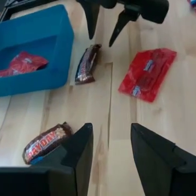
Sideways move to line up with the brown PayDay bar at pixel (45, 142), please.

left 9.0 cm

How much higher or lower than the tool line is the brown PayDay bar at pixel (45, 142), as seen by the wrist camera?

down 10.3 cm

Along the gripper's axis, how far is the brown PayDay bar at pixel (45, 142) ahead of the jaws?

~14.1 cm

